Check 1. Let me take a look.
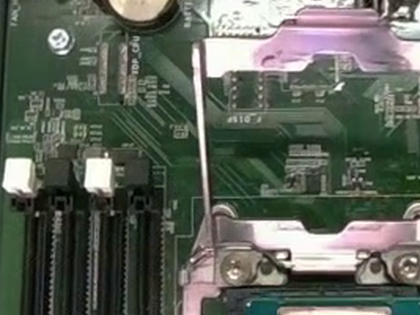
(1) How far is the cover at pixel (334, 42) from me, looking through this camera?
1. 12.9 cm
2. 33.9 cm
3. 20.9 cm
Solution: 1
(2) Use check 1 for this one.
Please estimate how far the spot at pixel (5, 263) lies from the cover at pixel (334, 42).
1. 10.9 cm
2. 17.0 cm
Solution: 1
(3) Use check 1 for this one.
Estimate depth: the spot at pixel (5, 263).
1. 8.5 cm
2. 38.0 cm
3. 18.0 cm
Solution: 3
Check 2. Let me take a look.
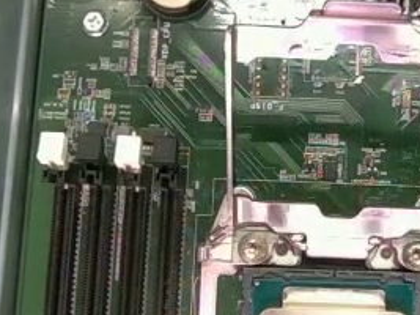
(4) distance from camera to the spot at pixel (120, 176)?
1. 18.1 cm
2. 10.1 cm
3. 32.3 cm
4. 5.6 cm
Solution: 1
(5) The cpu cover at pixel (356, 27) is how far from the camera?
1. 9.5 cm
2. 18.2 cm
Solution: 2
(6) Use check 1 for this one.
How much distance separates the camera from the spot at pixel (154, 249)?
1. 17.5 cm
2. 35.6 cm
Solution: 1
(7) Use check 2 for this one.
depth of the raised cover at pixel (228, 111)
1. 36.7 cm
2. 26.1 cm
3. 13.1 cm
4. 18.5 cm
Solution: 4
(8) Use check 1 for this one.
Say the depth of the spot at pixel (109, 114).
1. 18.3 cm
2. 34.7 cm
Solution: 1
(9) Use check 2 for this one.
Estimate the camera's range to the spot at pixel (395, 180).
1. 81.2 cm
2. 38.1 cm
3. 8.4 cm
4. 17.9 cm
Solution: 4
